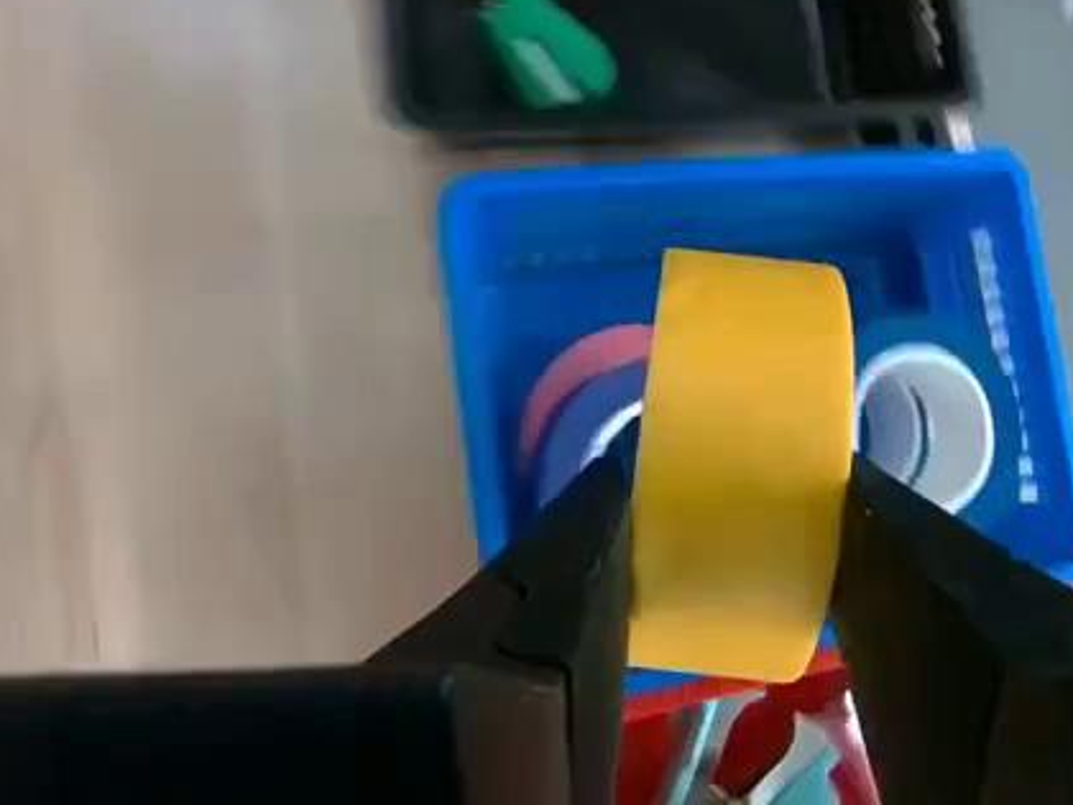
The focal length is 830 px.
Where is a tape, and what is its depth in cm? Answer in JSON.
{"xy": [737, 461], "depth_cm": 9.2}
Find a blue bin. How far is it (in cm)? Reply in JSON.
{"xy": [987, 323], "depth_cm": 22.7}
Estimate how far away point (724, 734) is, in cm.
21.1
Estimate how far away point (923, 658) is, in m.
0.071
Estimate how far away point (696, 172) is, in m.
0.194
